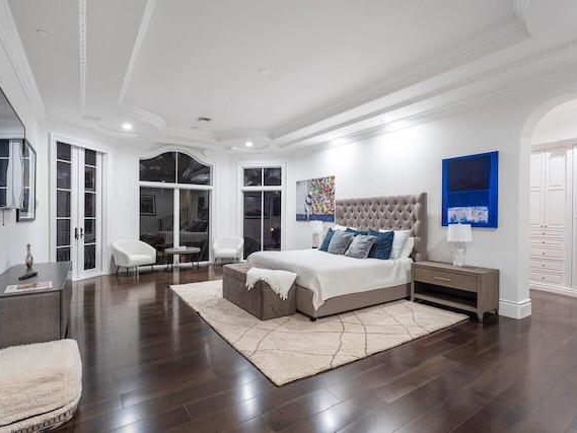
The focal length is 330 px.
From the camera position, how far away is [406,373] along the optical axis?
246 cm

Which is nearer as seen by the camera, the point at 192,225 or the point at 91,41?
the point at 91,41

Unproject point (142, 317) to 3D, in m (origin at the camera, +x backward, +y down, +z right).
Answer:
(-3.79, 1.17, -1.68)

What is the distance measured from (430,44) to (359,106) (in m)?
1.47

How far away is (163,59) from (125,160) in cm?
381

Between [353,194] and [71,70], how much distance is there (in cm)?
441

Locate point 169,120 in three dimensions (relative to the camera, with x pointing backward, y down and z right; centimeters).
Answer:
(-599, -176, -216)

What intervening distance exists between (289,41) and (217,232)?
214 inches

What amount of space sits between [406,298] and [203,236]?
5.03m

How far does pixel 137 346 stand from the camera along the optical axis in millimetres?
2993

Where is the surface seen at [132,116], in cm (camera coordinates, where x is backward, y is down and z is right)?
(-518, -158, -245)

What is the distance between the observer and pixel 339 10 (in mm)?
2709

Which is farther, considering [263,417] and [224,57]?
[224,57]

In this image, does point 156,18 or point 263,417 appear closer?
point 263,417

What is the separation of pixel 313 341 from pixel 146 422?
157 cm

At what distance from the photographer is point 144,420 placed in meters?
1.92

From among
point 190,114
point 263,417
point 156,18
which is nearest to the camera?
point 263,417

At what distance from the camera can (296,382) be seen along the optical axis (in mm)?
2337

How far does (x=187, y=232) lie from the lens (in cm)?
770

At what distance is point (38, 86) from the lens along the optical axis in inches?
157

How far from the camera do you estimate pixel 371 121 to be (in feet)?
16.5

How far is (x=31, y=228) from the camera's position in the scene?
468 centimetres

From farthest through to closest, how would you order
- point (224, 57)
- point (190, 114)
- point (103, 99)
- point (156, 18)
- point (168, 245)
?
point (168, 245) → point (190, 114) → point (103, 99) → point (224, 57) → point (156, 18)
